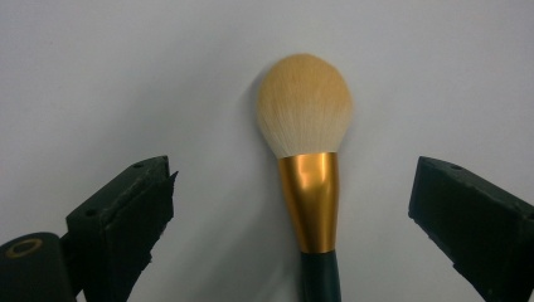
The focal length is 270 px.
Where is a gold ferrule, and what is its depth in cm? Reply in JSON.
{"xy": [309, 170], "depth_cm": 12.8}
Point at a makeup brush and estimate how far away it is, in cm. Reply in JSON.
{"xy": [305, 101], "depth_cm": 12.5}
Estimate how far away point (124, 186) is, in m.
0.071
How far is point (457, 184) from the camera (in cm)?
7.4
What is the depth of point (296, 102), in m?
0.126
